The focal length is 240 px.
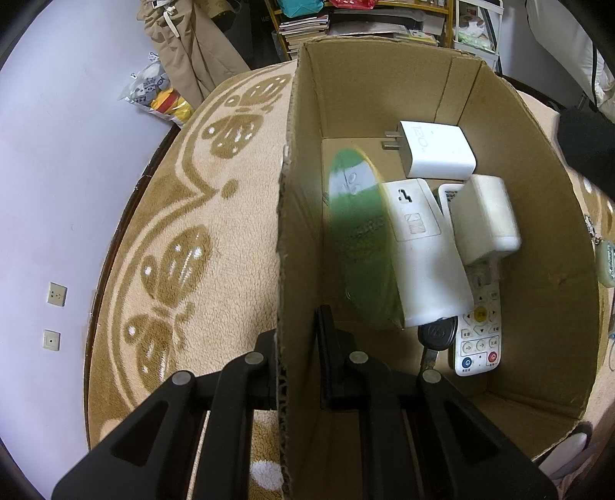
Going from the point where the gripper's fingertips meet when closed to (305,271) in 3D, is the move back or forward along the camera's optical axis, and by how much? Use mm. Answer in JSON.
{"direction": "back", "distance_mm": 33}

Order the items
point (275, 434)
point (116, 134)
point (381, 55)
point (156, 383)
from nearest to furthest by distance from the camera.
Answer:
point (381, 55) → point (275, 434) → point (156, 383) → point (116, 134)

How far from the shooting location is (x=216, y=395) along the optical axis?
5.8 centimetres

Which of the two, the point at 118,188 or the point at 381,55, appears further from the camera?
the point at 118,188

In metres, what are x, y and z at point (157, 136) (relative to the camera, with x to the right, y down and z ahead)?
(-0.708, -0.554, 0.885)

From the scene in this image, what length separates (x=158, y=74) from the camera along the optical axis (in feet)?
2.04

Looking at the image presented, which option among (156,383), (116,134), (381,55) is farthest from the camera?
(116,134)

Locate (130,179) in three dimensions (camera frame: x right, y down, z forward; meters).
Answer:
(-0.784, -0.327, 0.826)

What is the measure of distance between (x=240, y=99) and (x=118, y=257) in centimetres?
30.5

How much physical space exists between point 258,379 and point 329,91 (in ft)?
0.63

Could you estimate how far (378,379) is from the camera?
6.6 cm

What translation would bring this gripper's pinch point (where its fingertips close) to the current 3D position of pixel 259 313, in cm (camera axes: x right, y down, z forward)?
(-3.5, 1.4, 5.1)

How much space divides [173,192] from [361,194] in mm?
240

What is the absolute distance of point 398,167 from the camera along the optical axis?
0.612 feet

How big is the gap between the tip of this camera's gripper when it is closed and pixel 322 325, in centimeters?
3.2

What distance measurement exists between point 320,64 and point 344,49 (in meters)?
0.02

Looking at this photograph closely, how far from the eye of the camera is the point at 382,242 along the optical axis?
5.61 inches

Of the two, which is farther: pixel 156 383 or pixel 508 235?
pixel 156 383

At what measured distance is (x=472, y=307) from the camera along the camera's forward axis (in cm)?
11.6

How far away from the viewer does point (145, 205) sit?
28.3 cm

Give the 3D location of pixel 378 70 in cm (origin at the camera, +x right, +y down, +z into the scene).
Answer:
(5.4, -13.2, 13.1)

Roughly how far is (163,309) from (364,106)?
0.893 ft

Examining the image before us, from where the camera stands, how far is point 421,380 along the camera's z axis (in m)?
0.06

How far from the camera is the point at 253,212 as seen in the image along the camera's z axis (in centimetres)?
21.7

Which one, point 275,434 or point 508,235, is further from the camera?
point 275,434

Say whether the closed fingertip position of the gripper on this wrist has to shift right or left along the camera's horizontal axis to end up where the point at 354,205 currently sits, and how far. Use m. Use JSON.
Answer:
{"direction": "right", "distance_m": 0.036}

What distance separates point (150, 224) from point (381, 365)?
0.31 meters
